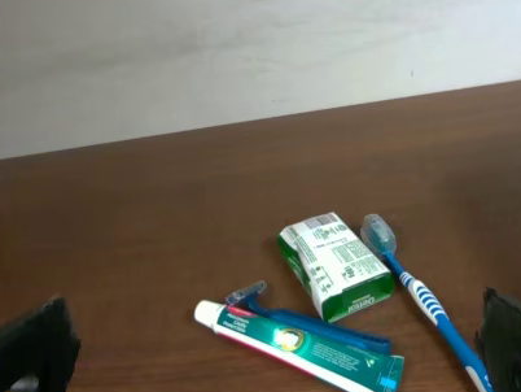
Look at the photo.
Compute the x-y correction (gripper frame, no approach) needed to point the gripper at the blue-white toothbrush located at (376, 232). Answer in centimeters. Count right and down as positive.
(7.8, 12.6)

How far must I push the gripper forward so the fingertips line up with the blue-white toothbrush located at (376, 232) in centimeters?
21.4

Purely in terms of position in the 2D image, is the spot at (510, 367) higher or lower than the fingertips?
lower

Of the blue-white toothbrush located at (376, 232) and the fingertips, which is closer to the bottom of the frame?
the fingertips

